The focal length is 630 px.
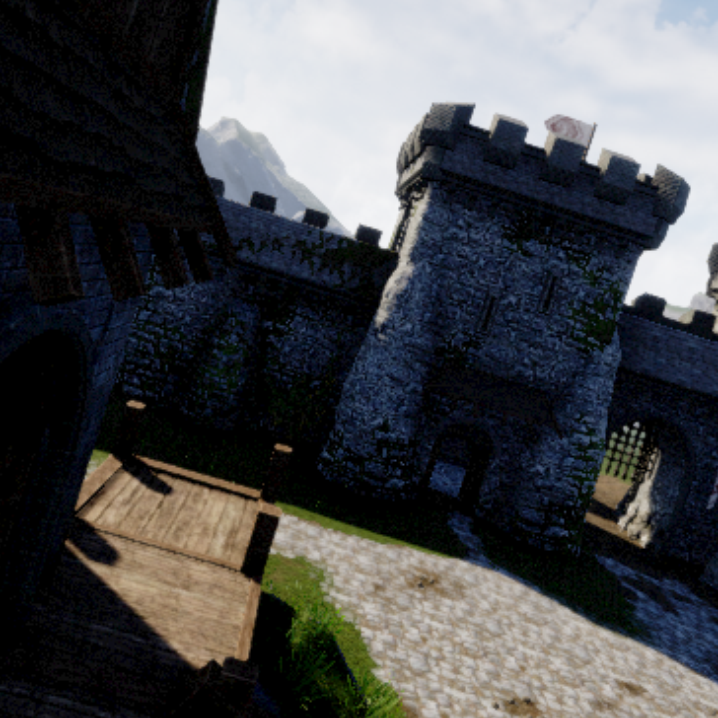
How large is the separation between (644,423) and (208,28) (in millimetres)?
34522

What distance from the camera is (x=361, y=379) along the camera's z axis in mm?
27709

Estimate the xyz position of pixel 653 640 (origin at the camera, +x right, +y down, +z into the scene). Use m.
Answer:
(10.06, 9.39, 23.29)

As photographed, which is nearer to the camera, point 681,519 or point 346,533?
point 346,533

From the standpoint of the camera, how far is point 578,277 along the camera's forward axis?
27.9 meters

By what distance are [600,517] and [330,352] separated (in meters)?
19.3

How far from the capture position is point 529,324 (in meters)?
28.2

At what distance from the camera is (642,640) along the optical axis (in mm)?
22794

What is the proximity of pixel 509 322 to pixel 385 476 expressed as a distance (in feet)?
28.2

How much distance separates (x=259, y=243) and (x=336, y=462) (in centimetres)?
1064

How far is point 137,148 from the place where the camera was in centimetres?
471

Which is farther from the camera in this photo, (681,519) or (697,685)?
(681,519)

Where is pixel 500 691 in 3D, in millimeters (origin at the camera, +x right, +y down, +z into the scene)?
(3446, 8002, 16826)

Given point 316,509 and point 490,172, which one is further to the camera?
point 490,172

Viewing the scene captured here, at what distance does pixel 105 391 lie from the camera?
789 centimetres

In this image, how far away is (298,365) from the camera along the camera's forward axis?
31049 mm

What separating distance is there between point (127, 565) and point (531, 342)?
73.4 ft

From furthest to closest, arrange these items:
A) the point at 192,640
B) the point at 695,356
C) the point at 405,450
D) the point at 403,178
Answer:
the point at 403,178
the point at 695,356
the point at 405,450
the point at 192,640

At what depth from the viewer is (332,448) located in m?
28.4

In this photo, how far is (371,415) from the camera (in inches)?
1077

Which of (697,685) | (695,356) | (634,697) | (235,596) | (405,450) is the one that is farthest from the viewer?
(695,356)

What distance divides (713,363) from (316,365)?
1959 centimetres

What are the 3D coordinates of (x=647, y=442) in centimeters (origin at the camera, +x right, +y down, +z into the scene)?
(1588, 436, 3603)
